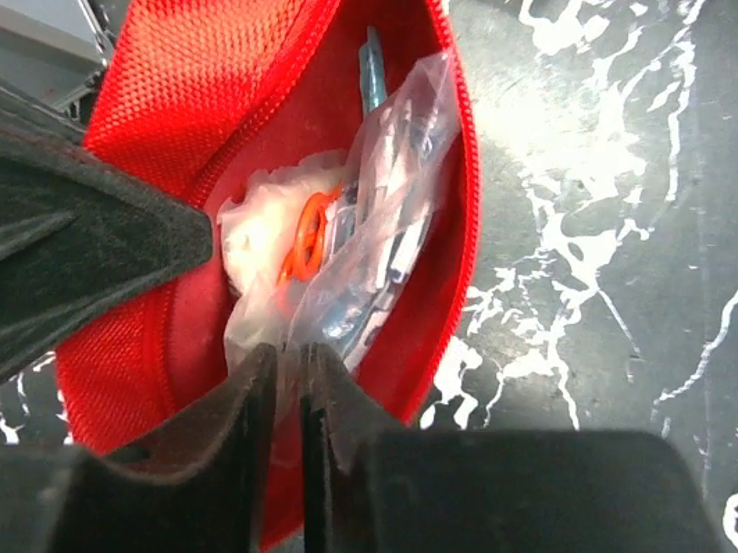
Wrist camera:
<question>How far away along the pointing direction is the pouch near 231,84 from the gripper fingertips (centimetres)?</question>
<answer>0.8 centimetres</answer>
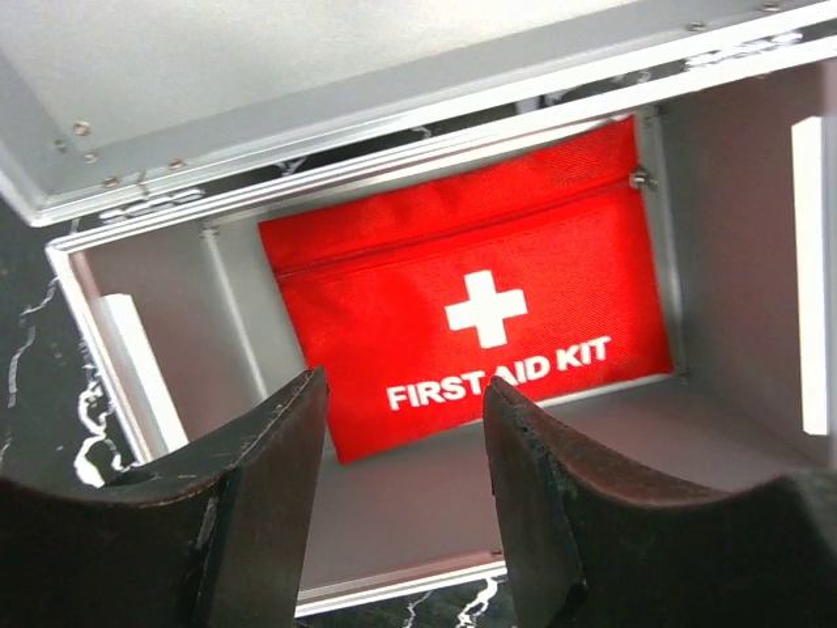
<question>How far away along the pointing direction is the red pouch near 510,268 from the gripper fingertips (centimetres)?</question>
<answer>9.4 centimetres</answer>
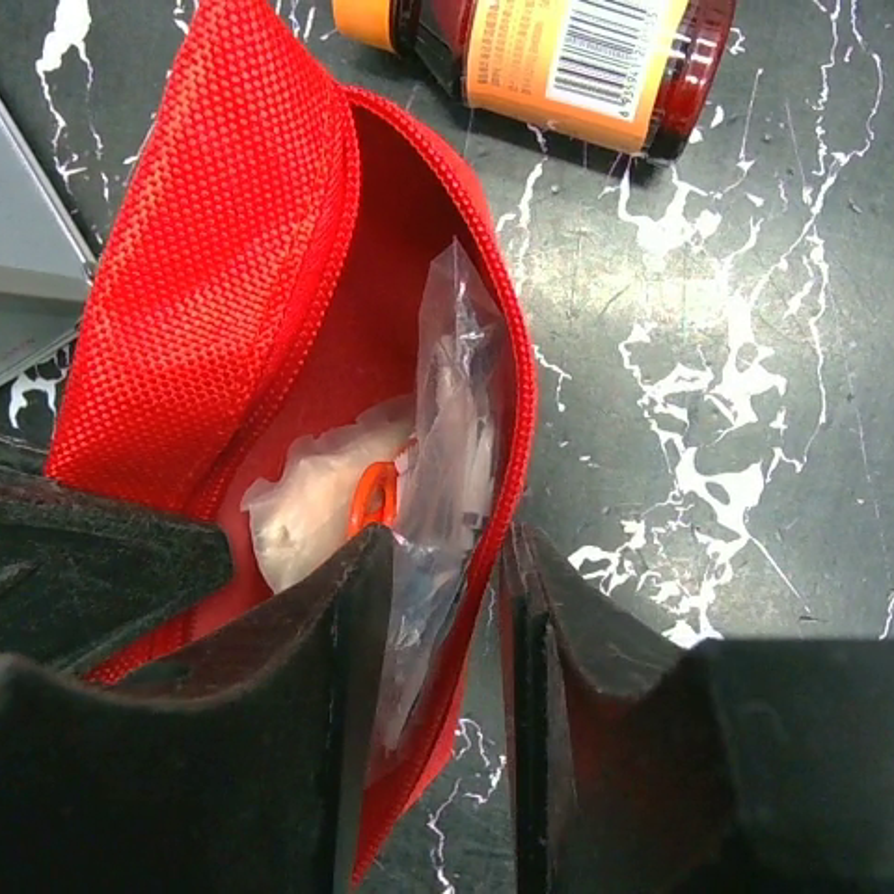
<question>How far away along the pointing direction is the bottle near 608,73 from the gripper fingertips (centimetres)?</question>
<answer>10.0 centimetres</answer>
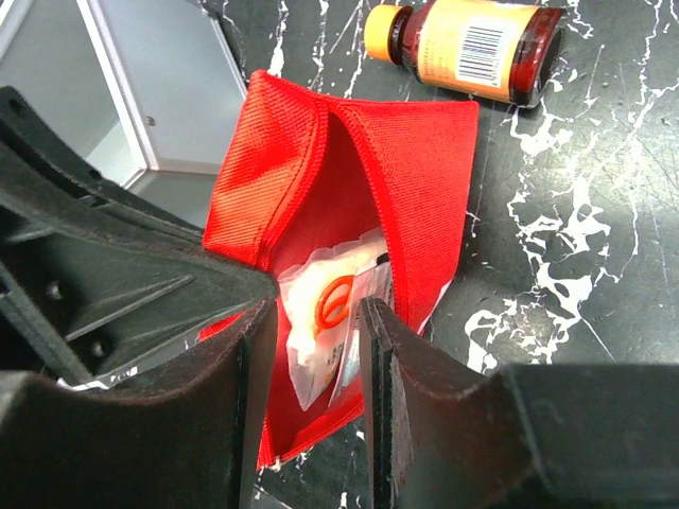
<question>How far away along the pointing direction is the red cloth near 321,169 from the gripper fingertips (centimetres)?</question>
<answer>4.1 centimetres</answer>
